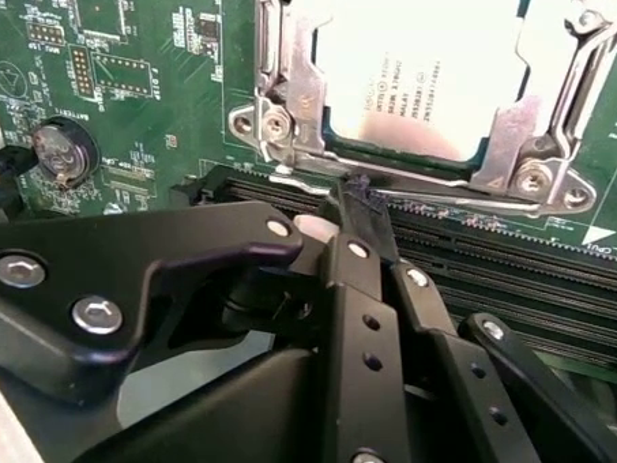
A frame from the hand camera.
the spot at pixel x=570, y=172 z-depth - 13.5 centimeters
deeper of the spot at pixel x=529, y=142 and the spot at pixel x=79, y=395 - the spot at pixel x=529, y=142
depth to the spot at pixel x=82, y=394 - 6.8 centimeters
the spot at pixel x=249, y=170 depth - 16.9 centimeters
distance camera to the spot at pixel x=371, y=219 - 13.6 centimeters
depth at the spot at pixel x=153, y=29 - 15.3 centimeters
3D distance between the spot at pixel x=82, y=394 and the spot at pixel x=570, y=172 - 12.1 centimeters
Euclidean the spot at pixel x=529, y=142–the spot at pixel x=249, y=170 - 8.1 centimeters
